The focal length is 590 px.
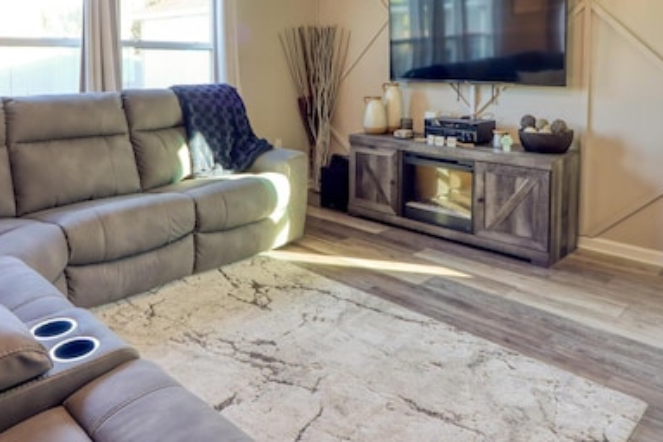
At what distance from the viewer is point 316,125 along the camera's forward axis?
18.4 ft

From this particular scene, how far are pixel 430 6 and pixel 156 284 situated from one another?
9.42 feet

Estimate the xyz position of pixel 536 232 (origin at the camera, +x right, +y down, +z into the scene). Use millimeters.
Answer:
(1292, 65, 3736)

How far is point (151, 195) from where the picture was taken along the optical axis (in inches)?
132

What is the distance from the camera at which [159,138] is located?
12.4ft

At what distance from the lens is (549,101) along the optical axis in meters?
4.08

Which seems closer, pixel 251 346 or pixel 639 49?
pixel 251 346

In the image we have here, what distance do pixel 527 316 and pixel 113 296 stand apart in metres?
2.10

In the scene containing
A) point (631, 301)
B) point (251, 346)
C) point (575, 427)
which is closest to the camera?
point (575, 427)

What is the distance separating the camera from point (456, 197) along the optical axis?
4.34 meters

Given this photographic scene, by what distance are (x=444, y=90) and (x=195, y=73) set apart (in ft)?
6.75

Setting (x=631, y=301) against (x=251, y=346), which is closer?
(x=251, y=346)

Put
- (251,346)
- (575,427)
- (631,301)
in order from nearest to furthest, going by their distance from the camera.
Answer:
(575,427), (251,346), (631,301)

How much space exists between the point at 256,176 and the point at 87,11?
1.66 meters

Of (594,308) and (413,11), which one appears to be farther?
(413,11)

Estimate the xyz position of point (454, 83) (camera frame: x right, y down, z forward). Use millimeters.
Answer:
(972, -1085, 4574)

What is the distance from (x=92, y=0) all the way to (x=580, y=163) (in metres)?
3.51

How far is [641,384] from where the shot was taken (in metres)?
2.40

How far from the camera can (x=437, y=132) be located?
14.2 feet

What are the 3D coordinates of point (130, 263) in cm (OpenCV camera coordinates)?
(-105, 21, 312)

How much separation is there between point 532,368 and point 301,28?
3.98 metres

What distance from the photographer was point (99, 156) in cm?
346

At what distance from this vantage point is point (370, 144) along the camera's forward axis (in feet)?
15.2
